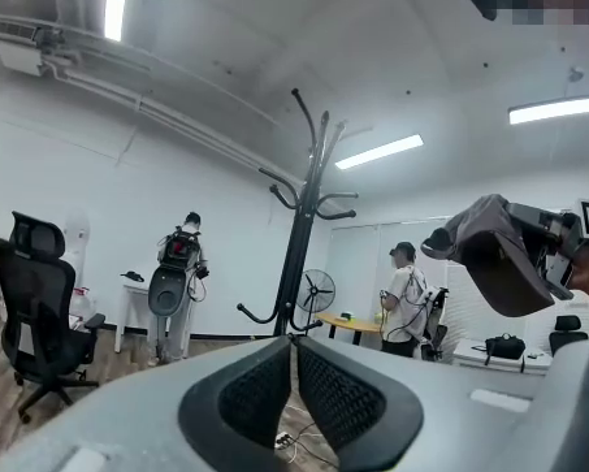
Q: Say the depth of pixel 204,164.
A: 2.87 m
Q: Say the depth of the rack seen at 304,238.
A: 0.56 m
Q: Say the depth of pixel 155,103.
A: 1.91 m
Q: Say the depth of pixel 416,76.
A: 1.94 m
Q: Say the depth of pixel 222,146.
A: 2.67 m
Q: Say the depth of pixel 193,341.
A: 2.45 m
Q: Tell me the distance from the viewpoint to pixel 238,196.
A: 3.21 m
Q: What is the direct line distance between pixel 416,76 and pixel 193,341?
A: 4.79 m
